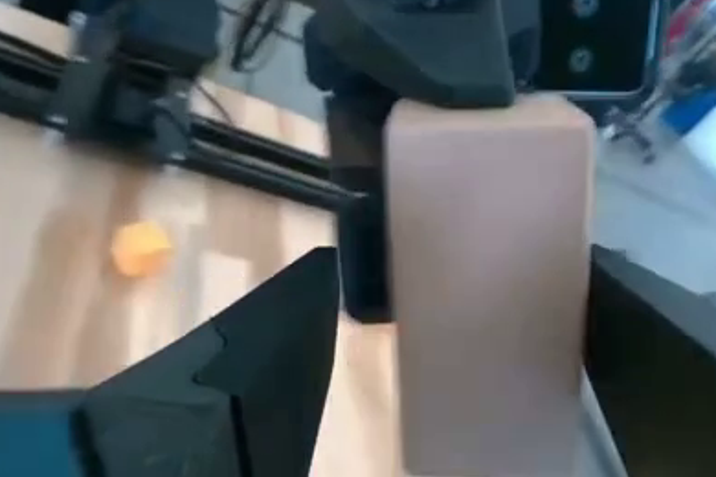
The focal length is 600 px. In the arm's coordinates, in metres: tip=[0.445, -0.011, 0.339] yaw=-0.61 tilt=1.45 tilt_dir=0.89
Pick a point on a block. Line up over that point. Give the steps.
Block: at (492, 259)
Going straight down, the gripper lands at: (455, 273)
Offset right in the image ≈ -0.002 m
Offset up in the image ≈ -0.011 m, after correcting for the viewing angle (in raw pixels, the point is above the landing spot)
Image right, in the arm's axes = (cos(yaw), sin(yaw)) = (cos(-0.61), sin(-0.61)) = (0.820, -0.573)
Image up, in the arm's axes = (-sin(yaw), cos(yaw)) = (0.573, 0.820)
Move = offset right * image right + offset up * image up = -0.002 * (0.820, -0.573) + (-0.011) * (0.573, 0.820) = (-0.008, -0.008) m
Target = tip + move = (0.445, -0.011) + (-0.008, -0.008) = (0.437, -0.019) m
Distance to move = sqrt((-0.008)^2 + (-0.008)^2) = 0.011 m
Lined up before the move (within 0.02 m)? 0.011 < 0.02, so yes
